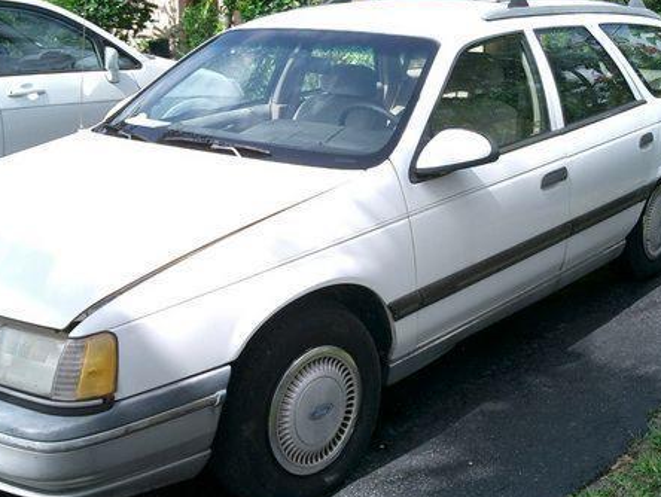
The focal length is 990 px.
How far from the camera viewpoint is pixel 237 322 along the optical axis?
3222mm

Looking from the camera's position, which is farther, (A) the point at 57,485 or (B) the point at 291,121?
(B) the point at 291,121

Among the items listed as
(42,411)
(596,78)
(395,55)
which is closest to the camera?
(42,411)

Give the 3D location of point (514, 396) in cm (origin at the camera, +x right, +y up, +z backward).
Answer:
(85, -68, -453)

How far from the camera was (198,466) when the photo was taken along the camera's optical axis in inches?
129

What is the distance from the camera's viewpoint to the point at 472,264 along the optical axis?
4.18m

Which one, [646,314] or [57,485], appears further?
[646,314]

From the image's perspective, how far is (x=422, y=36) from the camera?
4341 mm

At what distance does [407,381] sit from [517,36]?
5.69ft

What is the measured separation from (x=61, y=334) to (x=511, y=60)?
8.53ft

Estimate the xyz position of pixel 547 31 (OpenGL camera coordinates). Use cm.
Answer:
(108, 108, -493)

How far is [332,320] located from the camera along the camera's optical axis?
3564 millimetres

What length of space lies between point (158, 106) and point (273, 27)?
69 cm

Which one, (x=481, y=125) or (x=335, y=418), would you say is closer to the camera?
(x=335, y=418)

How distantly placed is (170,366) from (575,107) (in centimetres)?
275

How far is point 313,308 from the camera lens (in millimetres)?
3536

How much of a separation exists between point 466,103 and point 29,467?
2364mm

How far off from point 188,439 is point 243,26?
2568 millimetres

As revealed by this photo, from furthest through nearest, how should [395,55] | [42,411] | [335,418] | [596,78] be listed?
1. [596,78]
2. [395,55]
3. [335,418]
4. [42,411]

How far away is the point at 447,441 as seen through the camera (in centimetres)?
412

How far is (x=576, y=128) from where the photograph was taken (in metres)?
4.87

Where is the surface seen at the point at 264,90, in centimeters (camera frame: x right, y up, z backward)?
(-30, 72, -453)

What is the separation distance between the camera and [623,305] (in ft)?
18.8
